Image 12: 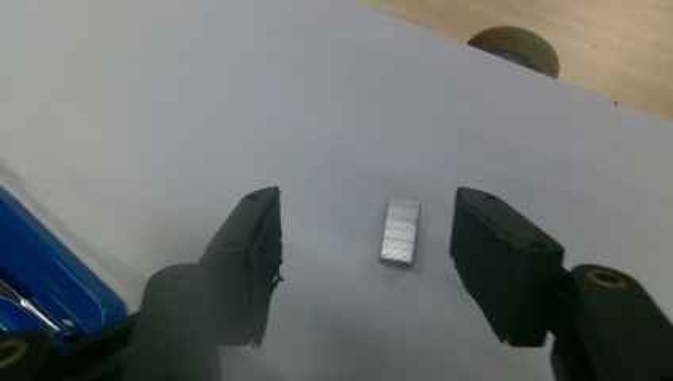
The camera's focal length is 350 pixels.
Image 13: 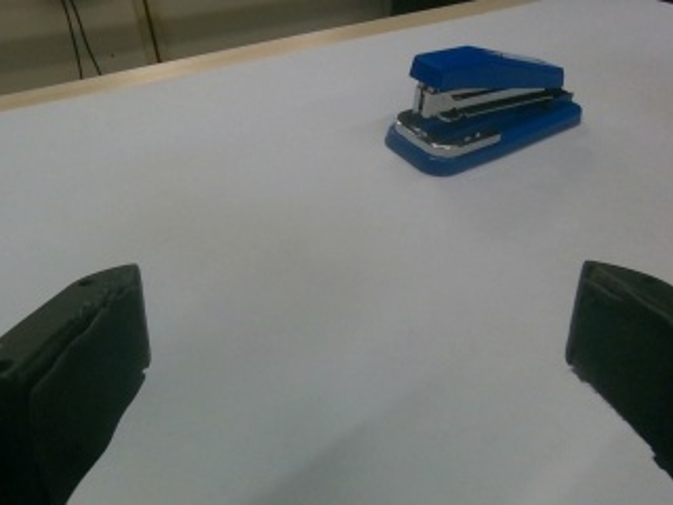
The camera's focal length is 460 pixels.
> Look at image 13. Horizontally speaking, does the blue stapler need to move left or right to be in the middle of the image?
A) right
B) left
B) left
